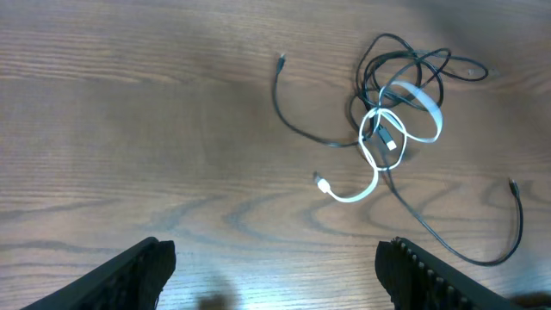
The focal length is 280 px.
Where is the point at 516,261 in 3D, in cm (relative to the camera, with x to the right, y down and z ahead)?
(40.9, 18.2, 47.4)

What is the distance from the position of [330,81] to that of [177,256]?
37.2cm

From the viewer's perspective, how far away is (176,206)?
1.308 feet

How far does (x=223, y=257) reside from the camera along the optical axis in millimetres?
393

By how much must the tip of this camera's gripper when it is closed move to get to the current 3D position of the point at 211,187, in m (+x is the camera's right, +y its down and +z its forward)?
(-0.097, 0.014, 0.319)

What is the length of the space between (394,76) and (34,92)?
1.931 ft

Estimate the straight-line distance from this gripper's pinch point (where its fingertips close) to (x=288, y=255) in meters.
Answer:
0.335

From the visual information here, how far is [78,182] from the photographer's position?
1.257ft

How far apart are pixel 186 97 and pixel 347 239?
335 mm

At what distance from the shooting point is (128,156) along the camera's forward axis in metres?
0.403

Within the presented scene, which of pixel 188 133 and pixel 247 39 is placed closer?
pixel 188 133

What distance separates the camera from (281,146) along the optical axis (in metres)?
0.449

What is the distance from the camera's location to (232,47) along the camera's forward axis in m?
0.477

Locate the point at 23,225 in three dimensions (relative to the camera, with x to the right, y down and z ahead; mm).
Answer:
(-330, 91, 359)

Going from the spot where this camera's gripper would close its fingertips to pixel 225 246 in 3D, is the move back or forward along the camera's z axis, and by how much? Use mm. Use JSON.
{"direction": "forward", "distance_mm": 302}

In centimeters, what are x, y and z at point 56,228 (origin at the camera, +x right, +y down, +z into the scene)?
(-29.2, 9.7, 36.5)

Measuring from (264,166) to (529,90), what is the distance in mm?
582

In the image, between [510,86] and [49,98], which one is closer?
[49,98]

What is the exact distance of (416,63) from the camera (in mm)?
540

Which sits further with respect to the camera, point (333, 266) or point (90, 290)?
point (333, 266)

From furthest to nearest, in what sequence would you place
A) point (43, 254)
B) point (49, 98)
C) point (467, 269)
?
point (467, 269) > point (49, 98) > point (43, 254)

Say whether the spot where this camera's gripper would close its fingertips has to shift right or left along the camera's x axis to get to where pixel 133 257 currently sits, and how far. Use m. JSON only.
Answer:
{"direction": "left", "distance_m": 0.039}

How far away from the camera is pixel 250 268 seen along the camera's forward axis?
1.301 feet

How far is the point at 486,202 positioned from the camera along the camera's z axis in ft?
1.614

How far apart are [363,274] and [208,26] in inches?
18.76

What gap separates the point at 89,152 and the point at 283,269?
32.5cm

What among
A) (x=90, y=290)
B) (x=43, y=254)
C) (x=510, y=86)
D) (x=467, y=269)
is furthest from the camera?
(x=510, y=86)
